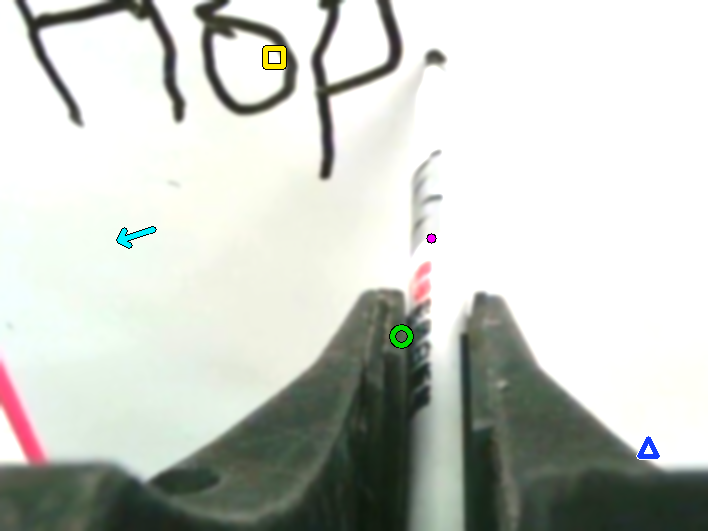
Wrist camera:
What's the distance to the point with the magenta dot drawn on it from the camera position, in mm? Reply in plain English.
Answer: Roughly 155 millimeters.
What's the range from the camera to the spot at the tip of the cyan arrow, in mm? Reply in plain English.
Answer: I'd estimate 243 millimeters.
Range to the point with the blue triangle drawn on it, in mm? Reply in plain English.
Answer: 287 millimeters from the camera.
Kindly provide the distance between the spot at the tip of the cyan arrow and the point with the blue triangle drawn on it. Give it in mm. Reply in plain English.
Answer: My estimate is 180 millimeters.
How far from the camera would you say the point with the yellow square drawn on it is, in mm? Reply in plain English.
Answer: The point with the yellow square drawn on it sits about 205 millimeters away.
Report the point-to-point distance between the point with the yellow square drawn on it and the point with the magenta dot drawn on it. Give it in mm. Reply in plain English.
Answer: roughly 74 millimeters
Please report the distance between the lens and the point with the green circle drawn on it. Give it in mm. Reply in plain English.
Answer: About 129 millimeters.
